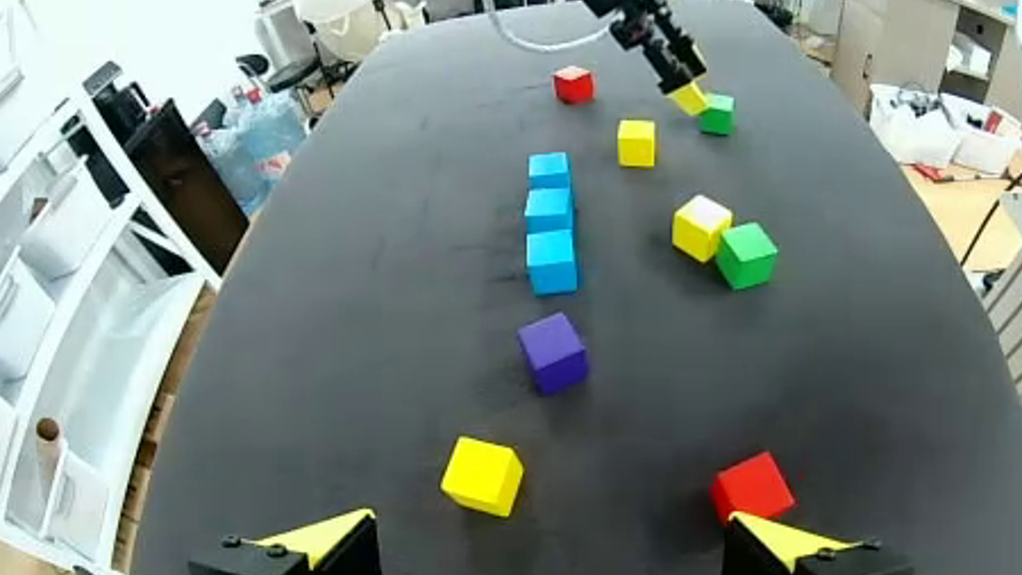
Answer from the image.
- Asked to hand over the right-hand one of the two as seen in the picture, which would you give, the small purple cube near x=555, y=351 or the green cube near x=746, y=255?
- The green cube.
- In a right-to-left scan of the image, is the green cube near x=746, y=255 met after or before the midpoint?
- Before.
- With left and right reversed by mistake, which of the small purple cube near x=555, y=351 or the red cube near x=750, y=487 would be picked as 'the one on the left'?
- The red cube.
